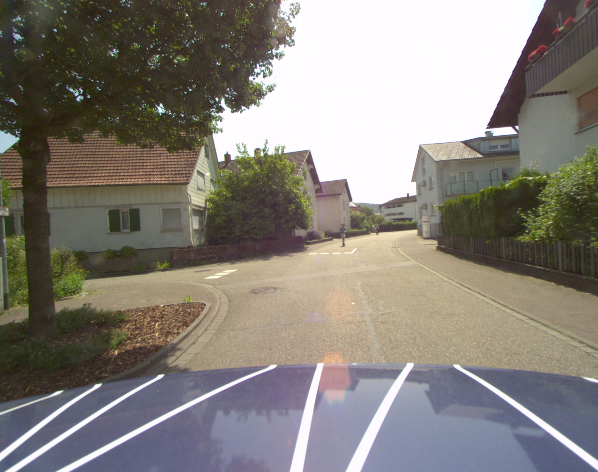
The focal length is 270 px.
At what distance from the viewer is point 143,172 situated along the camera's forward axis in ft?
54.9

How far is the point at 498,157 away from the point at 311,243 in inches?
727

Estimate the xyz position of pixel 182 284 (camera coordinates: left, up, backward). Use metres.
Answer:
(4.01, -1.67, -9.68)

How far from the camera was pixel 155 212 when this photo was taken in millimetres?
16522

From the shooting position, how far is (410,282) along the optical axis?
7647mm

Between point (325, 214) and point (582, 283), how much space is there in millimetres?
36944

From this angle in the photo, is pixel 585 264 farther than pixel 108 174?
No

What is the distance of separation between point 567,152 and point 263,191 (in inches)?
624

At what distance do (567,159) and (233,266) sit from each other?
1523 cm

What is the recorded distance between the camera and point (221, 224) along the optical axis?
17.6 m

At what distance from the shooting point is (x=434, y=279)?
792 centimetres

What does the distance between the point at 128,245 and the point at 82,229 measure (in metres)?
2.63

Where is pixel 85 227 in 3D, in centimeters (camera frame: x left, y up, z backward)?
(1223, 51, -1645)

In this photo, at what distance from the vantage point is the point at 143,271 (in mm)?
13892

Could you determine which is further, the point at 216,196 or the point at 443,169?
the point at 443,169

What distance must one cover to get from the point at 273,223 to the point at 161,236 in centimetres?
697

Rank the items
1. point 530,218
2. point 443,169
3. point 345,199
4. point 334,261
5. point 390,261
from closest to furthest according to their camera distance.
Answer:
point 530,218
point 390,261
point 334,261
point 443,169
point 345,199

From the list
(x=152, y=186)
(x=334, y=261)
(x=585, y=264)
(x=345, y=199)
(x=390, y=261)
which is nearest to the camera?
(x=585, y=264)

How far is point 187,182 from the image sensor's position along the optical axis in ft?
52.5

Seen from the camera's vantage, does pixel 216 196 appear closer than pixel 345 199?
Yes

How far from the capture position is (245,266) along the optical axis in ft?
44.5

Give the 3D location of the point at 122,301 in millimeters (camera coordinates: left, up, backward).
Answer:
(4597, -1700, -7450)

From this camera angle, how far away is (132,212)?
1639 centimetres
